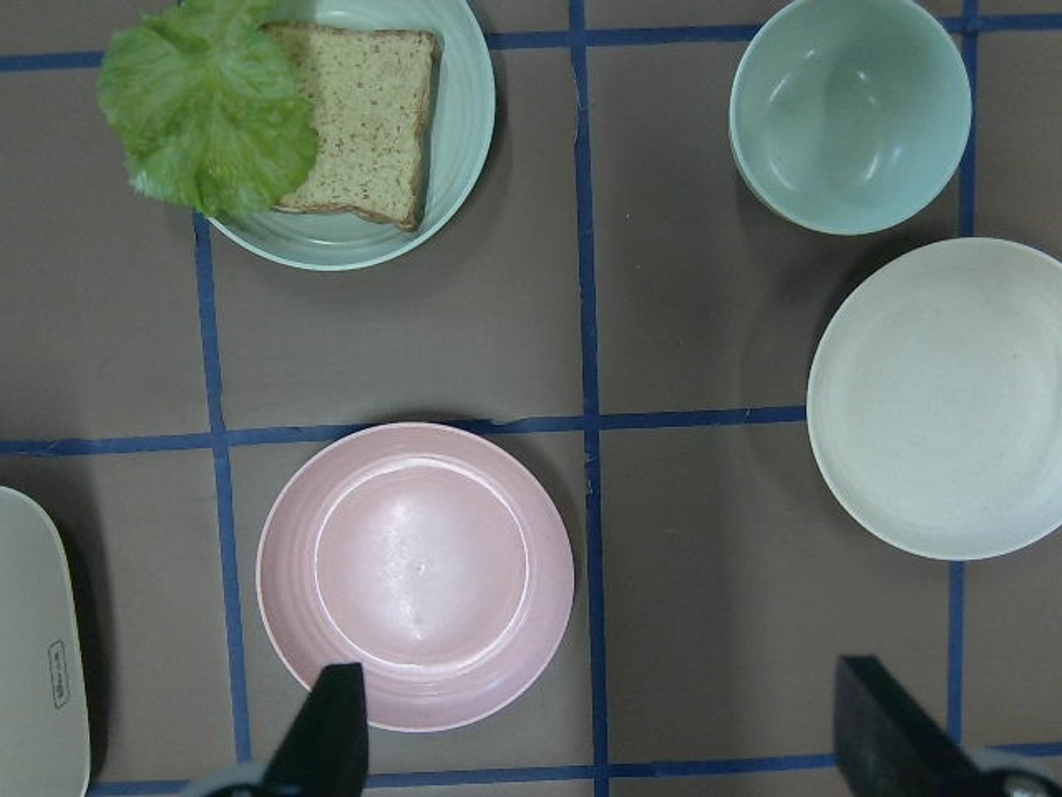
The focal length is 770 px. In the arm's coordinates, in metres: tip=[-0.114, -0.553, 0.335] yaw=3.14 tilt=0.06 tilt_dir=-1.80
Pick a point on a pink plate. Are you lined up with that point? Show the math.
Pink plate: pixel (415, 555)
Where the gripper would land: (551, 461)
Error right in the picture: about -0.092 m
Error up in the picture: about -0.061 m
Picture right, in the arm's axes = (cos(yaw), sin(yaw)) = (cos(3.14), sin(3.14)) = (-1.000, 0.002)
Picture up, in the arm's axes = (-sin(yaw), cos(yaw)) = (-0.002, -1.000)
Move = error right * picture right + error up * picture up = -0.092 * (-1.000, 0.002) + (-0.061) * (-0.002, -1.000) = (0.092, 0.061) m
New position = tip + move = (-0.114, -0.553) + (0.092, 0.061) = (-0.022, -0.492) m
Distance to move = sqrt(0.092^2 + 0.061^2) = 0.110 m
Lined up (within 0.02 m)? 0.110 >= 0.02, so no
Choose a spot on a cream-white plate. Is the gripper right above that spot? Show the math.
Cream-white plate: pixel (935, 389)
Where the gripper would land: (551, 461)
Error right in the picture: about 0.249 m
Error up in the picture: about 0.041 m
Picture right, in the arm's axes = (cos(yaw), sin(yaw)) = (cos(3.14), sin(3.14)) = (-1.000, 0.002)
Picture up, in the arm's axes = (-sin(yaw), cos(yaw)) = (-0.002, -1.000)
Move = error right * picture right + error up * picture up = 0.249 * (-1.000, 0.002) + 0.041 * (-0.002, -1.000) = (-0.249, -0.041) m
New position = tip + move = (-0.114, -0.553) + (-0.249, -0.041) = (-0.363, -0.594) m
Distance to move = sqrt((-0.249)^2 + (-0.041)^2) = 0.252 m
Lined up (within 0.02 m)? 0.252 >= 0.02, so no
